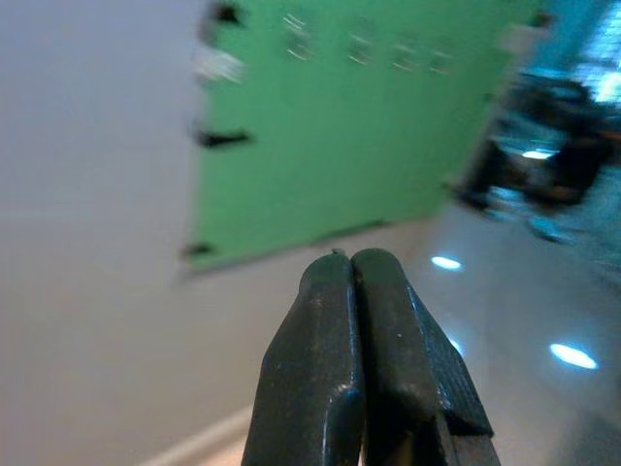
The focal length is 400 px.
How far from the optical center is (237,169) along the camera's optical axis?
1.577ft

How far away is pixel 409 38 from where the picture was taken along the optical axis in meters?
0.53

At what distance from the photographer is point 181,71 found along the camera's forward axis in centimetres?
37.6

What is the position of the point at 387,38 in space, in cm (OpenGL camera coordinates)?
(9.5, 24.8, -50.2)

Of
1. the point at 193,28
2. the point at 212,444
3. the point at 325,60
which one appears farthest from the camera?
the point at 212,444

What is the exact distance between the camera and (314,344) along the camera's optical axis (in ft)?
0.20

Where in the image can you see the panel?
[320,147]

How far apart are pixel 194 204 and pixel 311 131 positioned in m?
0.18

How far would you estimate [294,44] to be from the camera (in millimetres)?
427

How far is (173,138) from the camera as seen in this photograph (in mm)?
410

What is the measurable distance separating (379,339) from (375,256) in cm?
2.5

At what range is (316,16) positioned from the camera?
1.390 ft

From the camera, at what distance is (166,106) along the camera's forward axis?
1.271 feet

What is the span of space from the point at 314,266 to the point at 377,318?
26 mm

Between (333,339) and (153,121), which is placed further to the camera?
(153,121)

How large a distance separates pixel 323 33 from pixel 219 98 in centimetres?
14.0

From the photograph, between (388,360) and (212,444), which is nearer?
(388,360)

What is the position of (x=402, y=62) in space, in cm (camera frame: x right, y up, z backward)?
(12.2, 23.5, -54.4)
